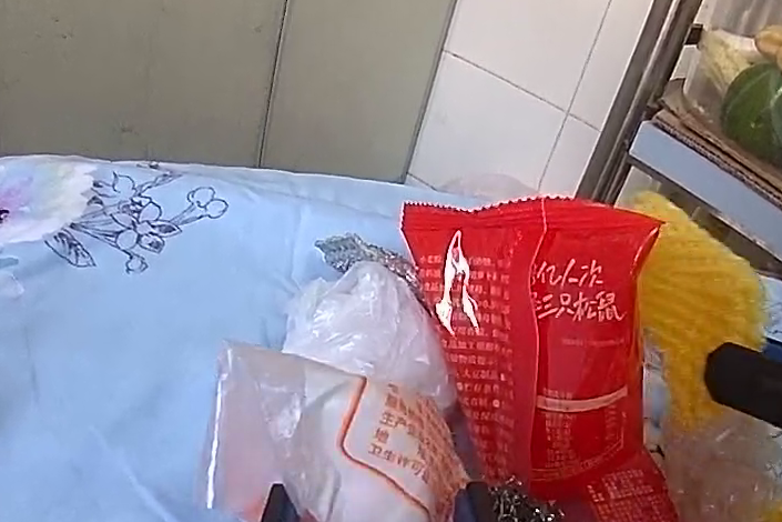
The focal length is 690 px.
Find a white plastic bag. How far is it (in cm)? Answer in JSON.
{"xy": [364, 324], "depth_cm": 22.1}
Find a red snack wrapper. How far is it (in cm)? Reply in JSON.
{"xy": [525, 284], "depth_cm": 19.9}
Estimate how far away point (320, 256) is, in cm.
31.3
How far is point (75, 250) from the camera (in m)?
0.28
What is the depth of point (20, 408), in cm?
21.6
